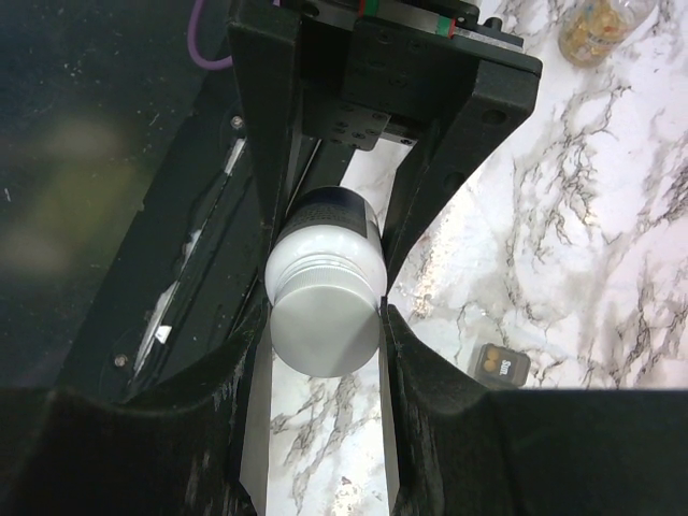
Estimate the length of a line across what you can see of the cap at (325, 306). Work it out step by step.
Real span: about 4.0 cm
Opposite edges: (325, 266), (325, 376)
Span in pixels = 376 - 266 = 110 px
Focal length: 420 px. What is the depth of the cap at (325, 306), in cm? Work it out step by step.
Depth = focal length * real span / span in pixels = 420 * 4.0 / 110 = 15.3 cm
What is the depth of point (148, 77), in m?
0.403
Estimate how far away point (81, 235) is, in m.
0.383
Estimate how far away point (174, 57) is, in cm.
40.6
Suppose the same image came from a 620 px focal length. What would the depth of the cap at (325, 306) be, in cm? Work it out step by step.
Depth = focal length * real span / span in pixels = 620 * 4.0 / 110 = 22.5 cm
